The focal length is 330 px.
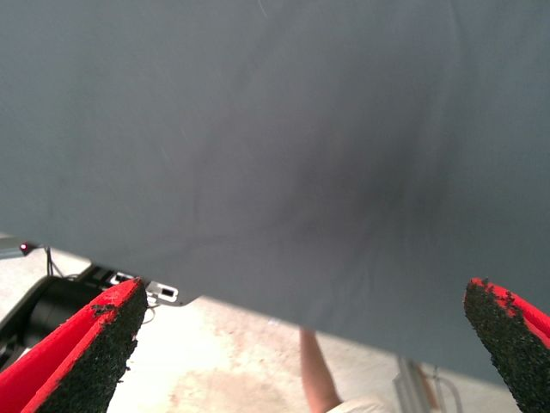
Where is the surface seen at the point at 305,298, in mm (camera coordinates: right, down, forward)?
(24, 89, 306)

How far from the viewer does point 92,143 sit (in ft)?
0.83

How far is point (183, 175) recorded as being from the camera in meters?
0.26

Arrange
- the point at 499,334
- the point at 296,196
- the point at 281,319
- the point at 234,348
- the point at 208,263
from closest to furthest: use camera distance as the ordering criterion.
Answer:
the point at 499,334
the point at 296,196
the point at 208,263
the point at 281,319
the point at 234,348

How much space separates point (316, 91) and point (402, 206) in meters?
0.11

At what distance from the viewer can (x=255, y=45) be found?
21.6 cm

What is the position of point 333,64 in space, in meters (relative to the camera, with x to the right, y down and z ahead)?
(0.035, -0.092, 0.219)

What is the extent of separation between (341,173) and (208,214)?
114 millimetres

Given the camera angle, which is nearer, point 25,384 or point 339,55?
point 25,384

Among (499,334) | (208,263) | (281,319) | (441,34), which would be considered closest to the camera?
(499,334)

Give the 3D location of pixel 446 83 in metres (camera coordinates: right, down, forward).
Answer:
(0.111, -0.079, 0.218)

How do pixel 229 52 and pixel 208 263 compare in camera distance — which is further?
pixel 208 263

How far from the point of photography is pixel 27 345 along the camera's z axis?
517 millimetres

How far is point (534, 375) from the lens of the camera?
7.2 cm

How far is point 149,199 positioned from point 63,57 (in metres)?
0.12

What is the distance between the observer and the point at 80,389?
6.5 centimetres

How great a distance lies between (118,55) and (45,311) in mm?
478

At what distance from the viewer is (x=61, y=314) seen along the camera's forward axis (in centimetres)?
51.8

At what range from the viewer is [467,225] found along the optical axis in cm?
26.8

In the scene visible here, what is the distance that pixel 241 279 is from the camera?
0.980 ft

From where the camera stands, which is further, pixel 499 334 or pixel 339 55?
pixel 339 55

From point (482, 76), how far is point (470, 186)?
0.08 meters

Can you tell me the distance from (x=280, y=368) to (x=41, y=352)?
5.638 ft
